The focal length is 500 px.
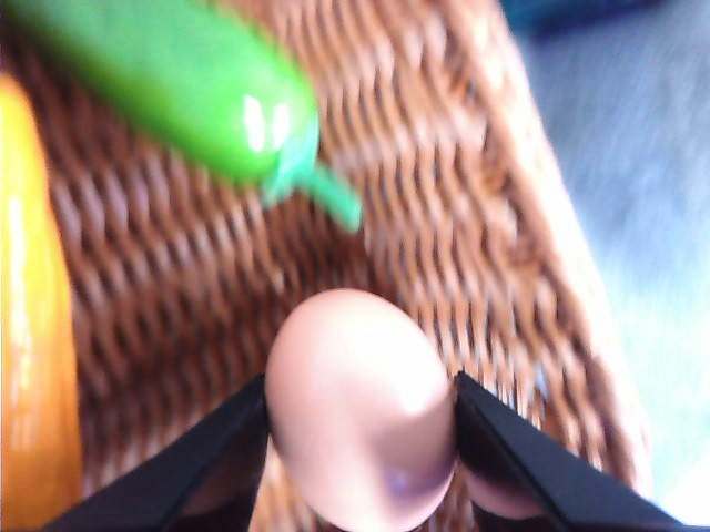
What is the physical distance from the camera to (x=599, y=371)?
0.393 feet

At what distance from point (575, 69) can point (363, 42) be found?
12.2 centimetres

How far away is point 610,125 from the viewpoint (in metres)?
0.211

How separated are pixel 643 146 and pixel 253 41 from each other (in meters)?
0.187

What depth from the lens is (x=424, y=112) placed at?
11.4 cm

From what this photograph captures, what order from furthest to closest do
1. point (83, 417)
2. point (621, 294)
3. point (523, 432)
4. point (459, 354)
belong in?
point (621, 294) > point (459, 354) > point (83, 417) > point (523, 432)

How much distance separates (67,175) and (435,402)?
3.78 inches

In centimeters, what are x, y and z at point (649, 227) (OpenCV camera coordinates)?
(12.3, -1.7, 22.3)

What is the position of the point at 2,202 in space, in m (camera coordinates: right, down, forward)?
(-0.062, -0.011, 0.086)

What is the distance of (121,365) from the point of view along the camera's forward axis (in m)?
0.120

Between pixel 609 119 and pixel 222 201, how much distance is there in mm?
165

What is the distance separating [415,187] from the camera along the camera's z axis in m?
0.124

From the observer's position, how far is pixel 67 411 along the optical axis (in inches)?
3.72

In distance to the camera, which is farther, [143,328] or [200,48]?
[143,328]

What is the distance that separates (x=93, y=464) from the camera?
0.118m

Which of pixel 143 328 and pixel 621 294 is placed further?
pixel 621 294

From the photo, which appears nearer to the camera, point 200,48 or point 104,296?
point 200,48

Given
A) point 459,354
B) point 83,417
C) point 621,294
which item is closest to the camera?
point 83,417

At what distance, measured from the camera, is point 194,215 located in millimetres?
127

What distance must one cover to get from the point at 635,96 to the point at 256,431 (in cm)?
20.7

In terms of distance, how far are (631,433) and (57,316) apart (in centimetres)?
12.9

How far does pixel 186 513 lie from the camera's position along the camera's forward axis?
0.247 ft

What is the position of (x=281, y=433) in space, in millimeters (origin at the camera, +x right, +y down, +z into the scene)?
(-18, 35, 104)
